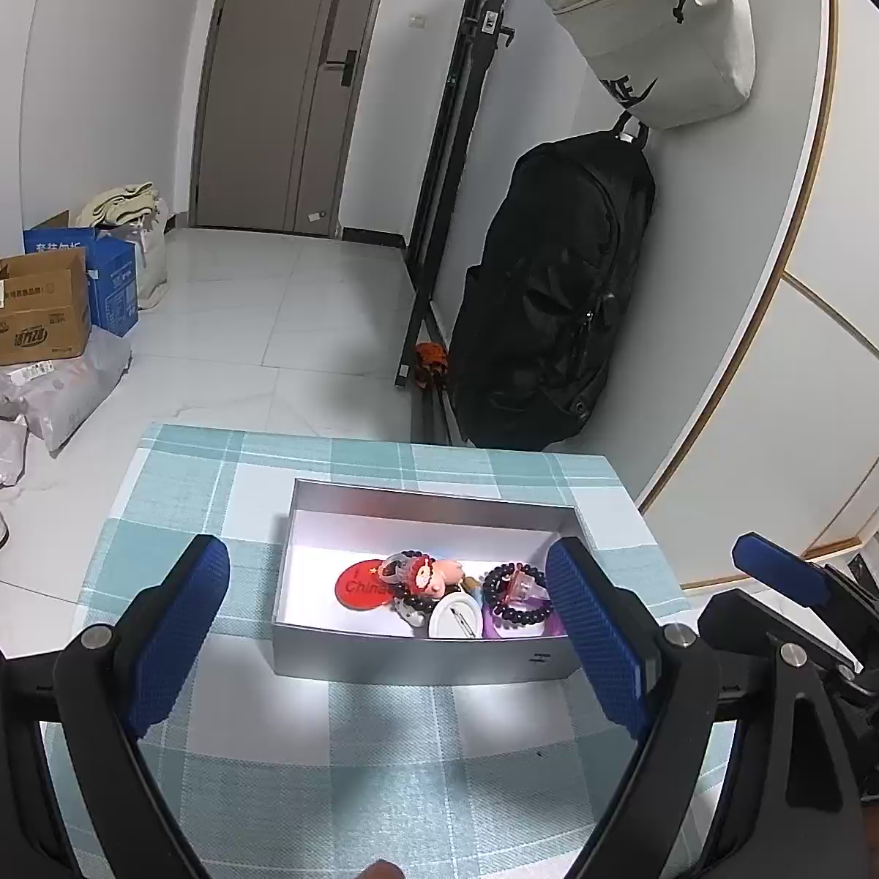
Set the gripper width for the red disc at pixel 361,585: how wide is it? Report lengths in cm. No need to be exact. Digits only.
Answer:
3
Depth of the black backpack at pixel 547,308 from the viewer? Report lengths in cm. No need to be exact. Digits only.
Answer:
49
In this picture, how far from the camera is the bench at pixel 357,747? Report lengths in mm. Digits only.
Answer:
191
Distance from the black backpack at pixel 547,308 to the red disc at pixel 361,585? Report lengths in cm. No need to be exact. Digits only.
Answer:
38
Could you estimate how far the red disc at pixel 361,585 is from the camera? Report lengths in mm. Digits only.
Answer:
263
